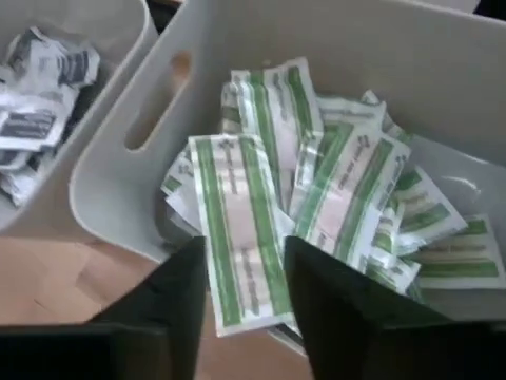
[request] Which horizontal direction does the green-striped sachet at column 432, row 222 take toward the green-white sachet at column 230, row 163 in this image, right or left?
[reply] left
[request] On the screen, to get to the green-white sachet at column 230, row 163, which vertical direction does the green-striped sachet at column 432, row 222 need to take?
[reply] up
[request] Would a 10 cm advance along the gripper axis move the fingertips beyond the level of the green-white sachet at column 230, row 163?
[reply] yes
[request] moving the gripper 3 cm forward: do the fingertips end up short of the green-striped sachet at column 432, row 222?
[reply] yes
